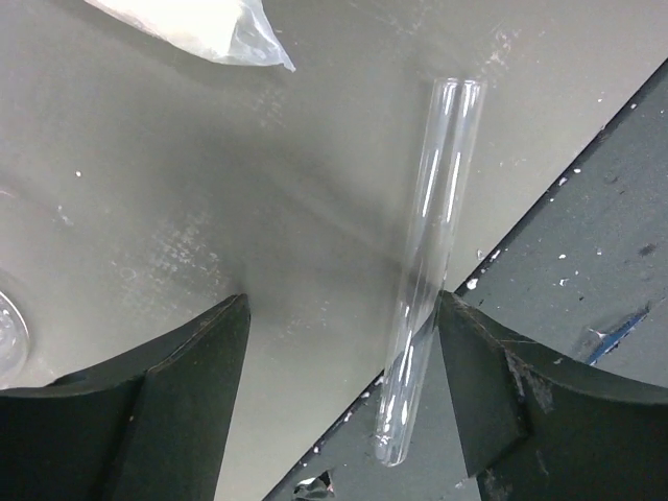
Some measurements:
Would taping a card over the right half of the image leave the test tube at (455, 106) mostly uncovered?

No

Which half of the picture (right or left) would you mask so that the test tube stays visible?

Left

